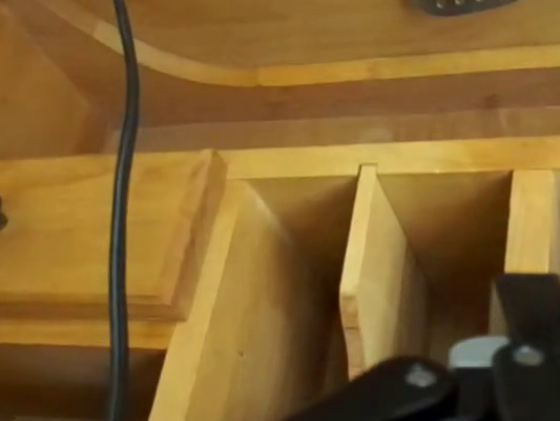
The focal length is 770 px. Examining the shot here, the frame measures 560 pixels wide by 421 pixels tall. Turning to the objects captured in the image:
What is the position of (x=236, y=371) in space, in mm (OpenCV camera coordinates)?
(-20, 76, 366)

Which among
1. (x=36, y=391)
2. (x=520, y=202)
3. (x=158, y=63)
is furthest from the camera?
(x=158, y=63)

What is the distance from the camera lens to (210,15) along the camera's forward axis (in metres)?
0.523

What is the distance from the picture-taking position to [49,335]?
0.375m

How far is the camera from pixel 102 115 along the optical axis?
626mm

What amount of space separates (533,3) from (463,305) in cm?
18.5

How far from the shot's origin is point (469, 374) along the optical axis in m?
0.128

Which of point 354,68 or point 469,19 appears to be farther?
point 354,68

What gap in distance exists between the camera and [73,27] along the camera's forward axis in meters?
0.542

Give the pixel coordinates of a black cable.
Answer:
(122, 177)

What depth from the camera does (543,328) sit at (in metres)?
0.135

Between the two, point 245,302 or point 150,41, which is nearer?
point 245,302

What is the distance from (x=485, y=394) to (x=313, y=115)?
45.6 cm

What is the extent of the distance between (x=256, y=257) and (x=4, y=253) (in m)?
0.118

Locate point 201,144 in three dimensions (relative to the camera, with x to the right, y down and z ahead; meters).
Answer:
(-0.058, -0.049, 0.602)

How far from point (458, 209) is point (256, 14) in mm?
219

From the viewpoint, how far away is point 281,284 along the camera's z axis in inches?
16.21

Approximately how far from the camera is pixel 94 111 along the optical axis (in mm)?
621
